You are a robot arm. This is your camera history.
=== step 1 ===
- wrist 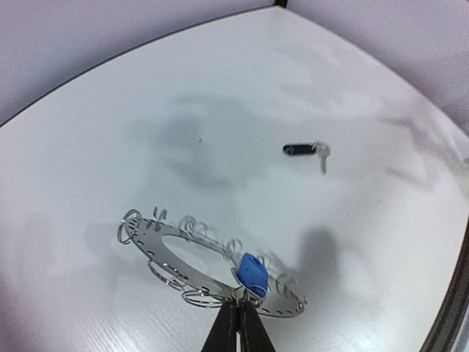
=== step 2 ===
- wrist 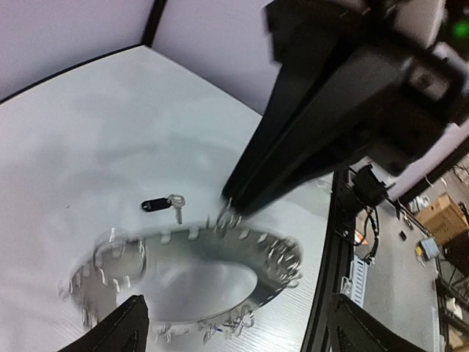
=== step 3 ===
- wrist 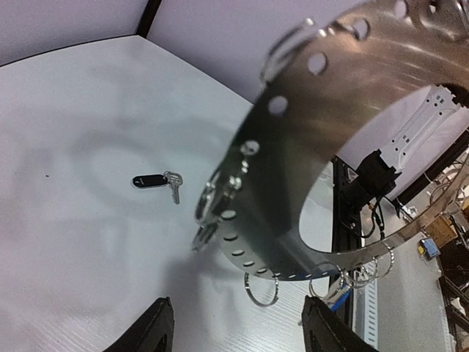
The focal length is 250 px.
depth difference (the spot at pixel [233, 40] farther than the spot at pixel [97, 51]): 145 mm
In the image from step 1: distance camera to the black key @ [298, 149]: 351 mm
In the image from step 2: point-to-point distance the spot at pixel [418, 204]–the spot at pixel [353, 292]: 3094 mm
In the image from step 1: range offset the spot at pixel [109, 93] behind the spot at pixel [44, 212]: 124 mm
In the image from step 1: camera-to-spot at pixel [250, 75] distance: 443 mm
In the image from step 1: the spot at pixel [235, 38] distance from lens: 523 mm
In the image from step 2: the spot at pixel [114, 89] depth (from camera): 506 mm
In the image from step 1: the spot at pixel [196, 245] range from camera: 266 mm
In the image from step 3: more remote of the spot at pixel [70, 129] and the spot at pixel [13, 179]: The spot at pixel [70, 129]
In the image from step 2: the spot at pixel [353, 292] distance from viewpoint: 426 mm
